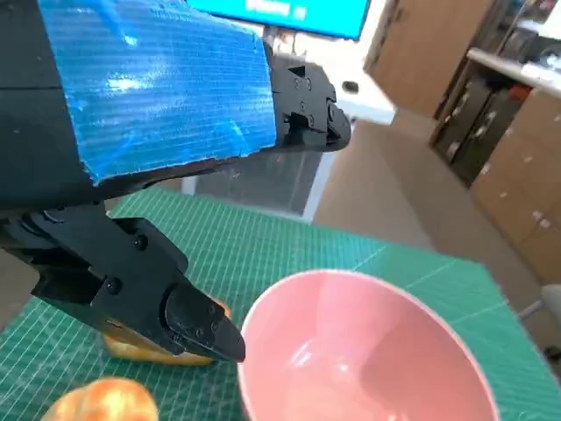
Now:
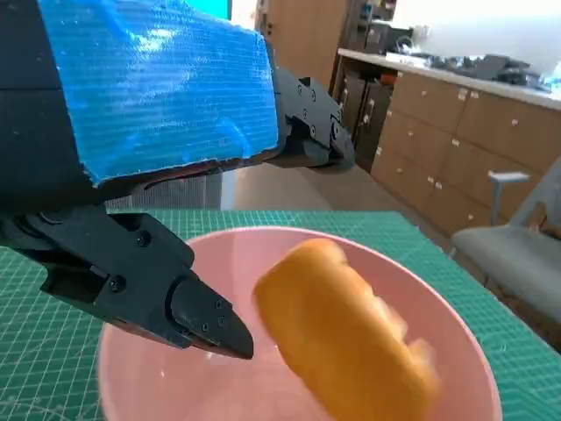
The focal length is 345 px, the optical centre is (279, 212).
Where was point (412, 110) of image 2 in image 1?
[537, 135]
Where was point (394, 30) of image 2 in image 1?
[543, 38]
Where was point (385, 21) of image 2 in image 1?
[534, 24]
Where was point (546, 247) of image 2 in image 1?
out of view
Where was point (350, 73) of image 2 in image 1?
[475, 78]
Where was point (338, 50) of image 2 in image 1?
[469, 50]
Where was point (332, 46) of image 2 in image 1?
[463, 44]
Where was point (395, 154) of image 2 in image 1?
[503, 178]
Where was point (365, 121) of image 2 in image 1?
[478, 135]
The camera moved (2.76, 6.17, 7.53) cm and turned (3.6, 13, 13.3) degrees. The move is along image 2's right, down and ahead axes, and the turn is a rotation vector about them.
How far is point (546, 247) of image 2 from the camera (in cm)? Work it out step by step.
Same point in image 1: out of view, so can't triangulate
Estimated depth ≈ 116.5 cm
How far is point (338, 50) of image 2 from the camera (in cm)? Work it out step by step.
Same point in image 1: (469, 50)
Lens distortion: small
With the camera's turn undone = (469, 50) rotated by (-3.6, -13, -13.3) degrees = (340, 61)
Shift in y = 61 - 50 = 11 px
Pixels from centre = 61 - 212 = -151 px
Depth = (focal length * move down - pixels from centre * move ahead) / shift = (345 * 6.17 - (-151) * 7.53) / 11 = (2128.65 - (-1137.03)) / 11 = 3265.68 / 11 = 296.9 cm
